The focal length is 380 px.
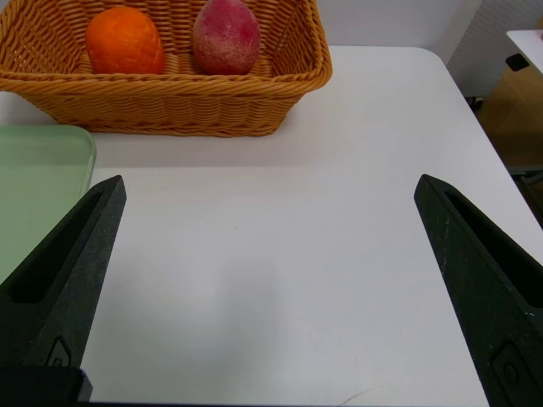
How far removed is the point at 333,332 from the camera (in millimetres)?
279

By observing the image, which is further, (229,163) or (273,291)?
(229,163)

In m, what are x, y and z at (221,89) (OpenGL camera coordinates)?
(-0.041, 0.091, -0.302)

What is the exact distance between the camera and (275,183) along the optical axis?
361 mm

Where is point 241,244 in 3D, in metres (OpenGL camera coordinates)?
(-0.025, -0.034, -0.315)

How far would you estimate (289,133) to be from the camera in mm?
406

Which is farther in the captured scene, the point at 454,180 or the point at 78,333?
the point at 454,180

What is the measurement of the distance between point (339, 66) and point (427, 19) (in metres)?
0.131

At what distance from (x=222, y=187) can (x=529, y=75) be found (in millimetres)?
2241

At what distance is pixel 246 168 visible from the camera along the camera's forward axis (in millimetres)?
368

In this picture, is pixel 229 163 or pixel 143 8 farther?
pixel 143 8

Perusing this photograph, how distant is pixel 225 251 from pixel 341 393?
13.2 centimetres

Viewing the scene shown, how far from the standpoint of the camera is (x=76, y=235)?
9.4 centimetres

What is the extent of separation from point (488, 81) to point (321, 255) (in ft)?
5.527

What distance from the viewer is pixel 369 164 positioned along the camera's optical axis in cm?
39.1

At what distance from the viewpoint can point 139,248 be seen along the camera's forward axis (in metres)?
0.301

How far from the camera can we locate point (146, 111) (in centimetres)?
33.9

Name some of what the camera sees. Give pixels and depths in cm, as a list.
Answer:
- red fruit (225, 35): 37.3 cm
